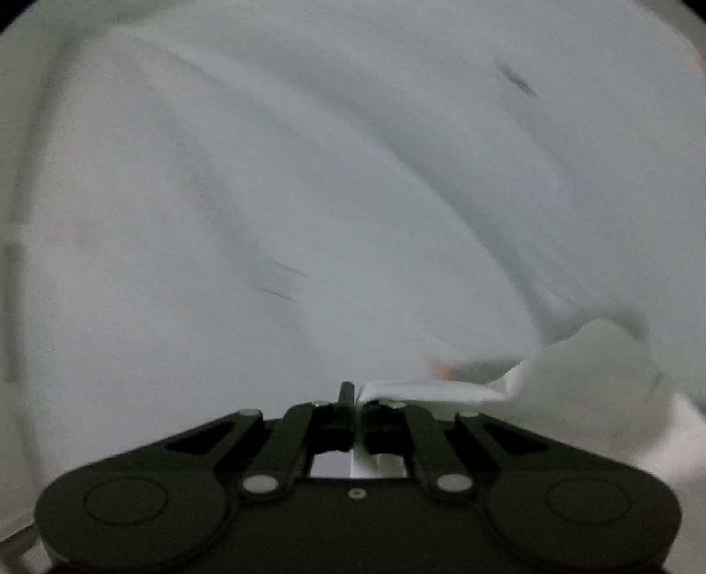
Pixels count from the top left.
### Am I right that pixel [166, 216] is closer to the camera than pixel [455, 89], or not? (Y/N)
N.

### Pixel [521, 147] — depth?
21.6 centimetres.

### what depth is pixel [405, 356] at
25.6 centimetres.

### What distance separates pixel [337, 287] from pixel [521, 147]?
18.7 centimetres.

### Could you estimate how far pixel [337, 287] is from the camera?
26.6 centimetres.

